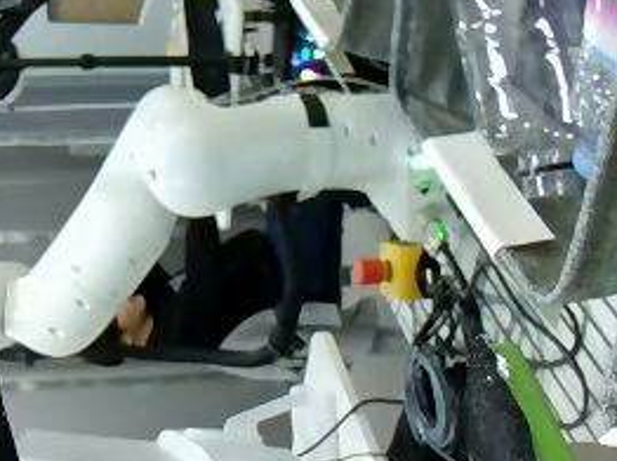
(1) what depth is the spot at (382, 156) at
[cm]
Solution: 91.1 cm.
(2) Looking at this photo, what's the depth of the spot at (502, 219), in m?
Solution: 0.454 m.
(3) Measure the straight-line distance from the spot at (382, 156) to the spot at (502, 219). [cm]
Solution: 46.3 cm.
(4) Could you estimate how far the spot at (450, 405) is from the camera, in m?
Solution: 0.812 m.
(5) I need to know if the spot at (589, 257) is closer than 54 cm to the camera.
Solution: Yes.
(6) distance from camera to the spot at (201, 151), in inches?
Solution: 33.1 in.
